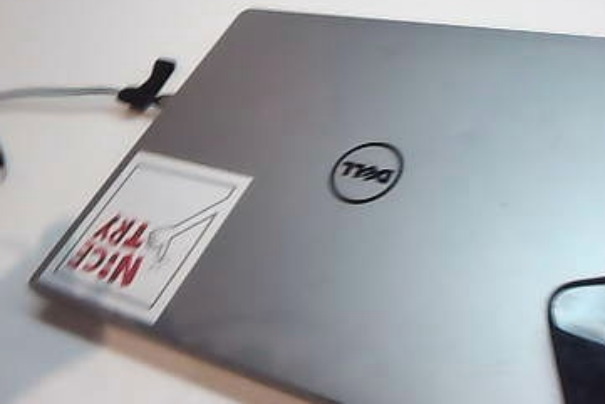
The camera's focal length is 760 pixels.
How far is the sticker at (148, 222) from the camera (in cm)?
40.9
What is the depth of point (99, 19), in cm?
61.8
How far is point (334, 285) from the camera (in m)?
0.355
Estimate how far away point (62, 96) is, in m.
0.560
